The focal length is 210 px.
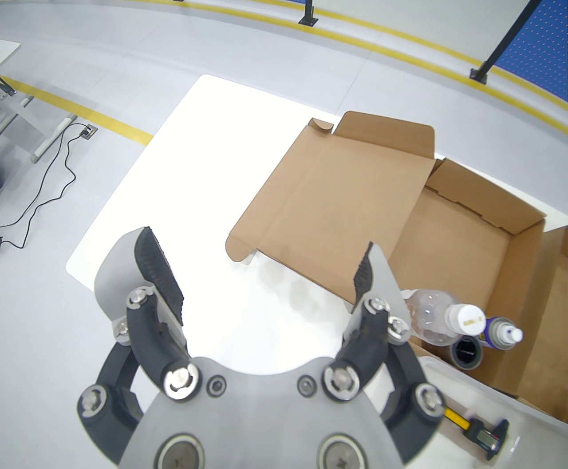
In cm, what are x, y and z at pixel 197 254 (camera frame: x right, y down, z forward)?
(-14.5, 3.5, 43.0)

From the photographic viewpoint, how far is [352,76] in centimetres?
156.4

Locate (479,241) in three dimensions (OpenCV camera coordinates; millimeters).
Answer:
(407, 9, 388)

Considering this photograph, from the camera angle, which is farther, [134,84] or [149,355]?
[134,84]

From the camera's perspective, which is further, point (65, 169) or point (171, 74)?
point (171, 74)

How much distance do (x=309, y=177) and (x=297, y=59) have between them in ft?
5.876

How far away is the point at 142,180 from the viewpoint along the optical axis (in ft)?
1.595

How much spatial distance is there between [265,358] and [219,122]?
52.5 centimetres

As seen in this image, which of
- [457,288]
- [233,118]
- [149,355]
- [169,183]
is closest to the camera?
[149,355]

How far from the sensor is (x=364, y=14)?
1.767m

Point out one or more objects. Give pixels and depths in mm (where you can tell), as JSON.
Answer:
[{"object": "floor socket", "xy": [88, 132], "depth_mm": 1544}, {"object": "black cable", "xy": [67, 155]}]

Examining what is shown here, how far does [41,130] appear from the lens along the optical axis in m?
1.605

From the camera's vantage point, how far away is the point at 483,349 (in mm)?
317

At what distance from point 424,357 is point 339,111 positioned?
1628 millimetres

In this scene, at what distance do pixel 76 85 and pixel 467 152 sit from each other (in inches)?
124.02

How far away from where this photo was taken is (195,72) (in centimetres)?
164.9

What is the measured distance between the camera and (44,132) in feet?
5.224

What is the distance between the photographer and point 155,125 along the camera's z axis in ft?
4.954
